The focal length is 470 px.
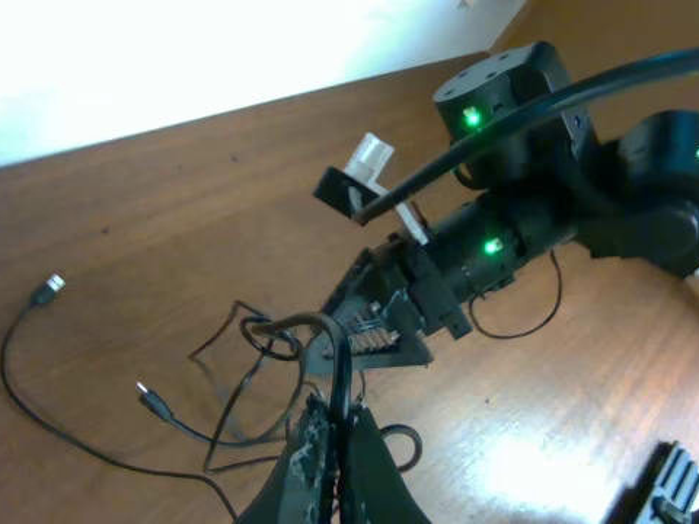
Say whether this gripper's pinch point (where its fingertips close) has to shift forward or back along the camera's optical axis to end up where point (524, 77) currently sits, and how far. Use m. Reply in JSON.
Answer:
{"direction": "forward", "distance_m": 0.150}

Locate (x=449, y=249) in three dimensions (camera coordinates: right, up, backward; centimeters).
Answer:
(6.1, 0.8, -29.2)

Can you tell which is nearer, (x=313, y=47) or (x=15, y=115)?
(x=15, y=115)

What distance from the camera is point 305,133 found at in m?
0.70

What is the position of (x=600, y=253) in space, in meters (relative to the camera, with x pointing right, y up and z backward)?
(0.144, 0.005, -0.270)

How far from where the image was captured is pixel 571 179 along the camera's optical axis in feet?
0.85

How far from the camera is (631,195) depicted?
24.3cm

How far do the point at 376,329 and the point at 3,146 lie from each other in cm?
45.2

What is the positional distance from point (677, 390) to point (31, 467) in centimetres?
88.0

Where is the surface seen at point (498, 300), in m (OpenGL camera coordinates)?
(0.219, -0.057, -0.695)

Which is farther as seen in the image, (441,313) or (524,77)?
(441,313)

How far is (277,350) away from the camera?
52.6 cm

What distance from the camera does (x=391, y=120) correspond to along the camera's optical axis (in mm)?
793

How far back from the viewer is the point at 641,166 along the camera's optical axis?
239 millimetres

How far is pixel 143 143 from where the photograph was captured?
1.910 feet

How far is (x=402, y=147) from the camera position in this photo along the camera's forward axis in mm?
772

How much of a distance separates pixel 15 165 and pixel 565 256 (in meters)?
0.80

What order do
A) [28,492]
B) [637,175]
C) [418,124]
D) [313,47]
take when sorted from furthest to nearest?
[418,124]
[313,47]
[28,492]
[637,175]

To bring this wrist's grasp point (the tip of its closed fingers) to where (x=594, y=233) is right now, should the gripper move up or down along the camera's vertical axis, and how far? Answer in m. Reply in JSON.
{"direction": "up", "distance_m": 0.049}

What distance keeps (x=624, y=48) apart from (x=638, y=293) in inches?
17.06

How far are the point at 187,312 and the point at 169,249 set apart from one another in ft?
0.26

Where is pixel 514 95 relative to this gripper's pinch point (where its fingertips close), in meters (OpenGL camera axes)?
(0.090, 0.123, -0.156)

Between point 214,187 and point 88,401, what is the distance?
0.28 meters

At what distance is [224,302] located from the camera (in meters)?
0.53

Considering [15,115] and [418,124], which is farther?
[418,124]

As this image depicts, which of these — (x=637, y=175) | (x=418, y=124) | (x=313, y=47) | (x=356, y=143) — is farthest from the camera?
(x=418, y=124)

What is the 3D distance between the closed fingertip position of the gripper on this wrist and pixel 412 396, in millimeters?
493
